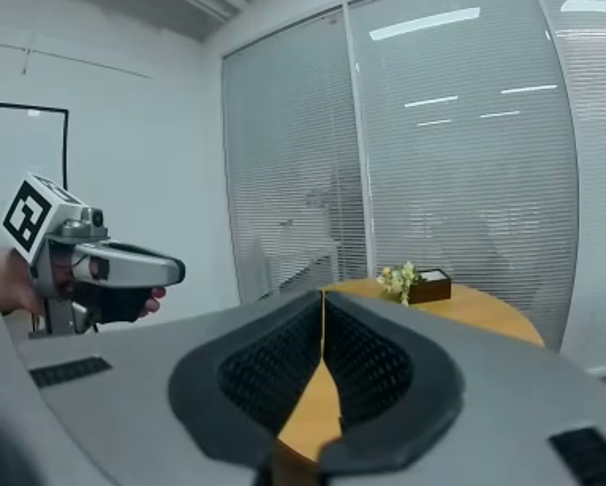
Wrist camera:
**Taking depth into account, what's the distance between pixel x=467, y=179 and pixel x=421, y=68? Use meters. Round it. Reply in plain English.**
Estimated: 0.6 metres.

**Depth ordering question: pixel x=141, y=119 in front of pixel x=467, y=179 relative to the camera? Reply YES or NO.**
NO

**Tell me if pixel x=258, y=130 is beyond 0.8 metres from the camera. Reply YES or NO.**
YES

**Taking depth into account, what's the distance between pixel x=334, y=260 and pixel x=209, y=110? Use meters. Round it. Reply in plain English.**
1.6 metres or so.

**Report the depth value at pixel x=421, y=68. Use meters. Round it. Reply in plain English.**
I'd estimate 0.9 metres.

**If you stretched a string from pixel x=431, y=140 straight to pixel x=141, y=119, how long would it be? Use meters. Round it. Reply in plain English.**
Around 1.9 metres, point to point.

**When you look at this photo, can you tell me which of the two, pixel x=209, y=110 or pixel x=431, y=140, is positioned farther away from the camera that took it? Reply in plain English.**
Pixel x=209, y=110, it's more distant.

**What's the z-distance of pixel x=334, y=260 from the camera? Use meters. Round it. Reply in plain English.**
About 1.5 metres.

